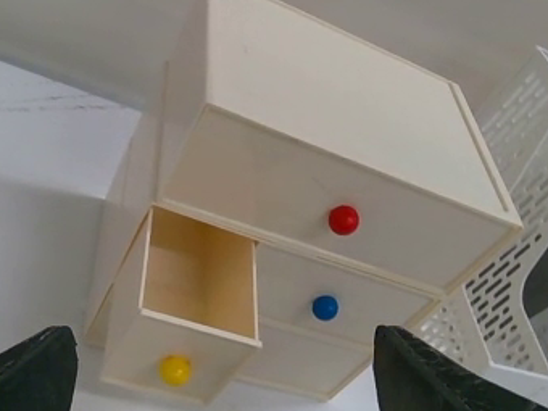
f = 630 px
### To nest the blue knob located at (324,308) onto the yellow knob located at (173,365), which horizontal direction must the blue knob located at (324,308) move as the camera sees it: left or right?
left

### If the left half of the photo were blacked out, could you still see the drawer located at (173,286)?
no

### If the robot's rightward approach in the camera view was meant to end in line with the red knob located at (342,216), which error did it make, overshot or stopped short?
stopped short

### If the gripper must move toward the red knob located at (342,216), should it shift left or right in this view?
right

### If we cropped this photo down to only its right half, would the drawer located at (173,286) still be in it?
no

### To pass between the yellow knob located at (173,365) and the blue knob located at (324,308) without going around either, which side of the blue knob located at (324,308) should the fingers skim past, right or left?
left

